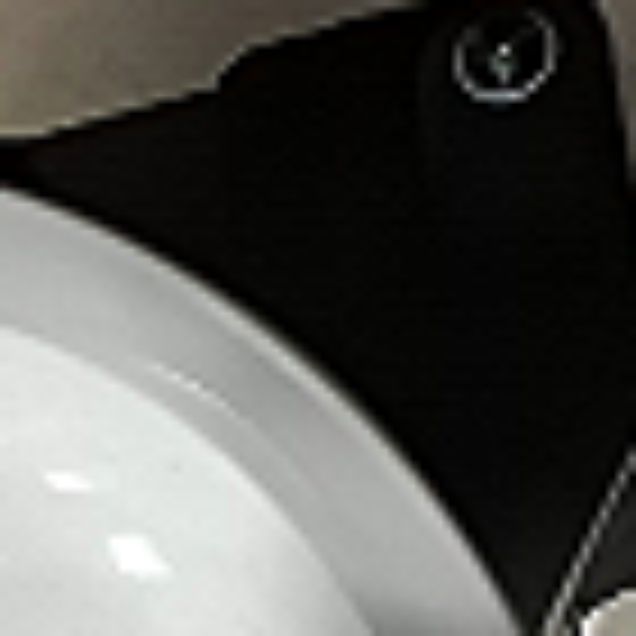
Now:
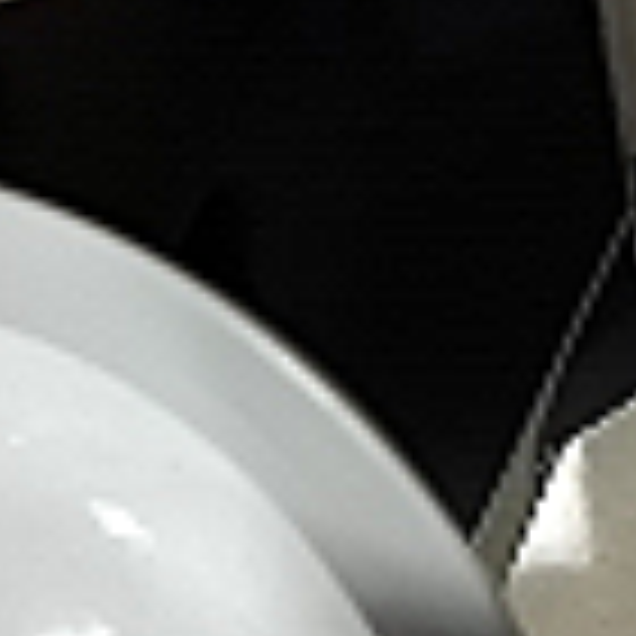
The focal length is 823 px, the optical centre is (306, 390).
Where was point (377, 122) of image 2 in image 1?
[413, 283]
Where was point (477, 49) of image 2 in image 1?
[515, 221]
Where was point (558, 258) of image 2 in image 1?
[593, 433]
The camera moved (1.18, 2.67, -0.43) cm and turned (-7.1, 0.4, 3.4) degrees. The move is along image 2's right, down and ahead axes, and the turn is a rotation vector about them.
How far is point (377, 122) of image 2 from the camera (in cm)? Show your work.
In image 1: (413, 283)
Lens distortion: small
With the camera's turn undone = (413, 283) rotated by (7.1, -0.4, -3.4) degrees = (400, 171)
Disparity in y = 171 - 122 = 49 px
Pixels from centre = 171 - 390 = -219 px
Depth = (focal length × move down - pixels from centre × move ahead) / disparity = (823 × 2.67 - (-219) × (-0.43)) / 49 = (2197.41 - 94.17) / 49 = 2103.24 / 49 = 42.9 cm
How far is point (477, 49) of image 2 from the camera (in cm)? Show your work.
In image 1: (515, 221)
Lens distortion: small
With the camera's turn undone = (515, 221) rotated by (7.1, -0.4, -3.4) degrees = (502, 99)
Disparity in y = 99 - 49 = 50 px
Pixels from centre = 99 - 390 = -291 px
Depth = (focal length × move down - pixels from centre × move ahead) / disparity = (823 × 2.67 - (-291) × (-0.43)) / 50 = (2197.41 - 125.13) / 50 = 2072.28 / 50 = 41.4 cm
